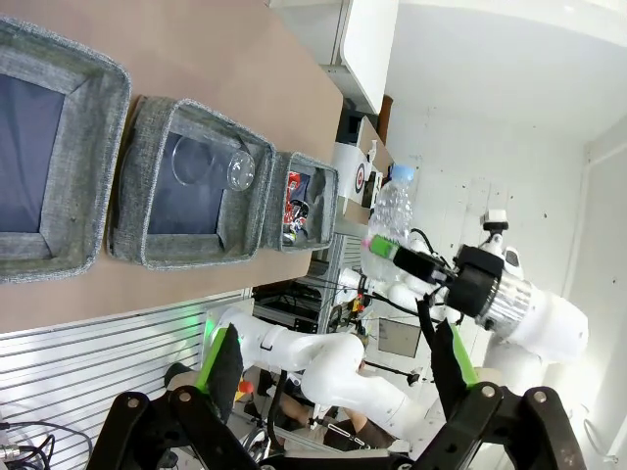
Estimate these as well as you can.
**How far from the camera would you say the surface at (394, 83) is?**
Somewhere near 3.00 m.

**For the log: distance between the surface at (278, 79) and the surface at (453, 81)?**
roughly 2.45 m

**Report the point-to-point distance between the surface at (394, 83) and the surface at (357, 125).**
~1.34 m

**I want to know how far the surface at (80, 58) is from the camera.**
I'd estimate 0.26 m.

